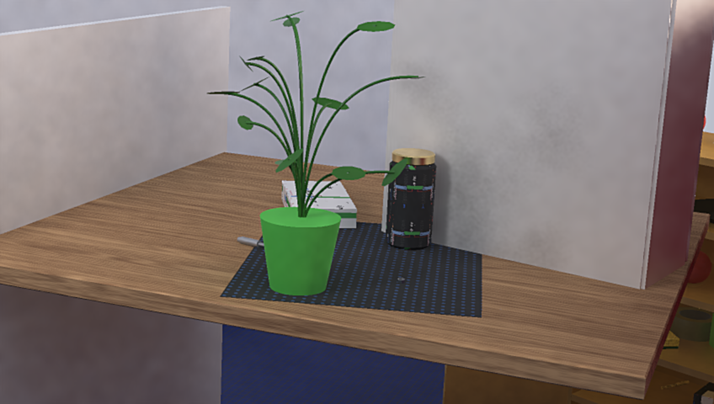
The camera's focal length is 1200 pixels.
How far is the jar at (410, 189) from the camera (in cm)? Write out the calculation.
Real size ≈ 15.8 cm
Opposite edges: (408, 249), (413, 148)
Size in pixels = √((413 - 408)² + (249 - 148)²) = 101 px
Distance = focal length × real size / size in pixels = 1200 × 15.8 / 101 = 187.7 cm
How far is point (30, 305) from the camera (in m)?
1.95
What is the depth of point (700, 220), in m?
2.16
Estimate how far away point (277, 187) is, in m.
2.25
